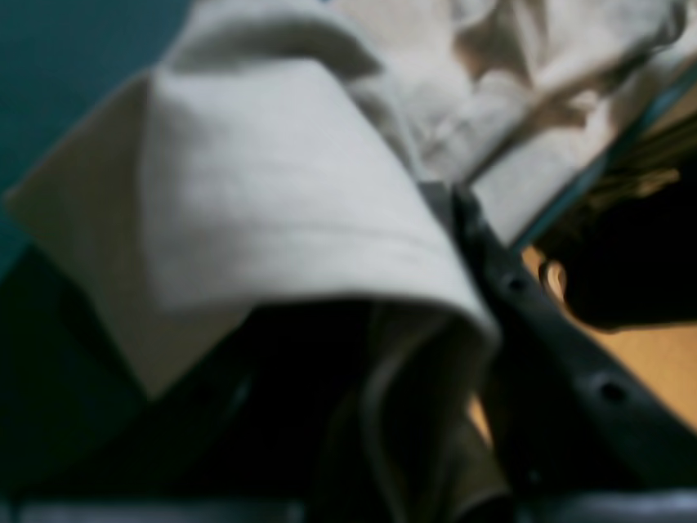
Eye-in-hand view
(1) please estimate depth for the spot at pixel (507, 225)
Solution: Depth: 0.255 meters.
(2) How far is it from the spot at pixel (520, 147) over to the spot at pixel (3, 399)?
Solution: Looks like 0.281 meters.
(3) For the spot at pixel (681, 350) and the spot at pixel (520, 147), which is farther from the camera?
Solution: That would be the spot at pixel (681, 350).
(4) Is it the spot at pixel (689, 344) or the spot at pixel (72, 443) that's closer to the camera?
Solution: Pretty sure it's the spot at pixel (72, 443).
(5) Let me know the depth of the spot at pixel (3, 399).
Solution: It's roughly 0.192 meters from the lens.
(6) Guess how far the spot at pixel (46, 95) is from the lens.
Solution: I'd estimate 0.212 meters.
